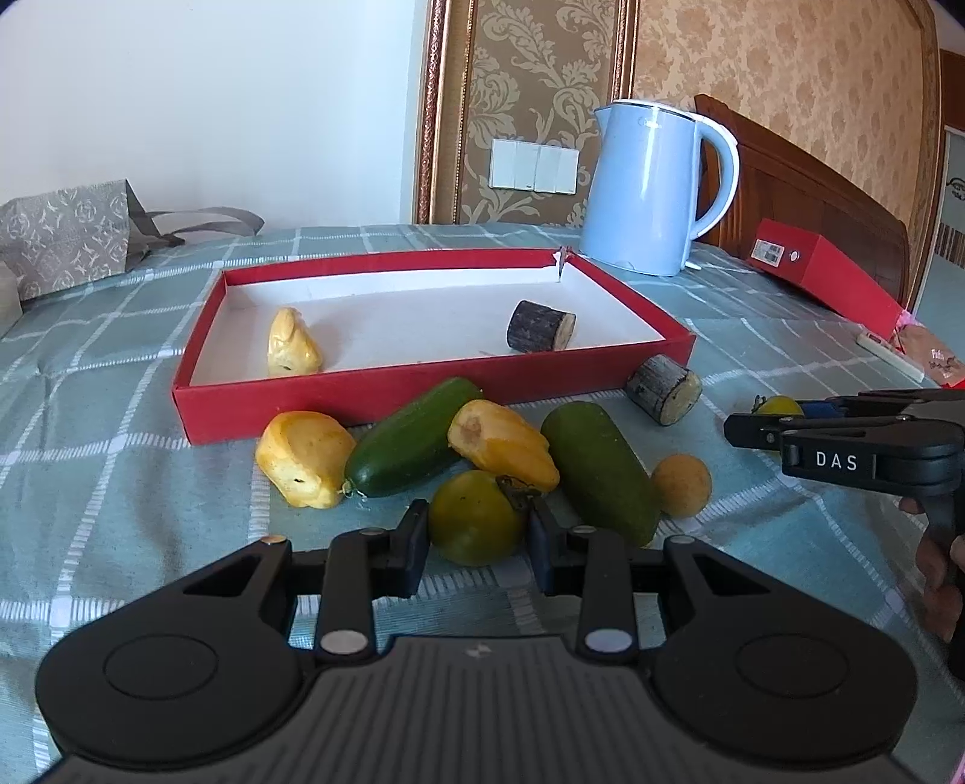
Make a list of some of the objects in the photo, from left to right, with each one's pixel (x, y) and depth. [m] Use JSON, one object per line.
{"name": "yellow fruit", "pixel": [292, 351], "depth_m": 0.236}
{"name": "yellow fruit", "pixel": [305, 455], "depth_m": 0.172}
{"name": "red and white box", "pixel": [388, 328], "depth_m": 0.320}
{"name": "green cucumber", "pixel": [410, 447], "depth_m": 0.177}
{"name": "yellow fruit", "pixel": [472, 523], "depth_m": 0.134}
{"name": "yellow fruit", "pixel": [496, 439], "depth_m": 0.168}
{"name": "dark cylindrical root piece", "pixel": [532, 327], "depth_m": 0.286}
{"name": "green cucumber", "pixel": [602, 476], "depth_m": 0.173}
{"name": "light blue electric kettle", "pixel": [640, 214], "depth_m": 0.524}
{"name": "dark cylindrical root piece", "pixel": [664, 389], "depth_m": 0.240}
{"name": "yellow fruit", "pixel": [683, 482], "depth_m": 0.182}
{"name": "yellow fruit", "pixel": [780, 405], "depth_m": 0.217}
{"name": "red box", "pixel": [803, 259], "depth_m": 0.561}

